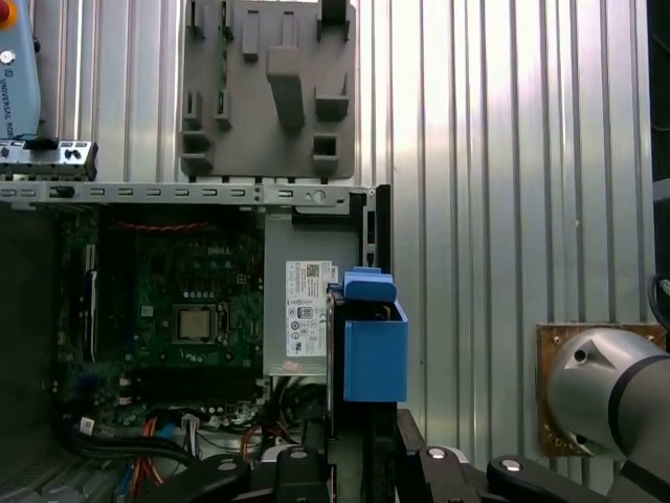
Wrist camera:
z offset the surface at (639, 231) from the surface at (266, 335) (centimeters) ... 17.7
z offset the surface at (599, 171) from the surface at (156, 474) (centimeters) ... 11.3
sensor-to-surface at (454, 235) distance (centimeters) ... 50.6
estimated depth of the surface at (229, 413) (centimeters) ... 46.4
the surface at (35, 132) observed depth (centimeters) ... 45.7
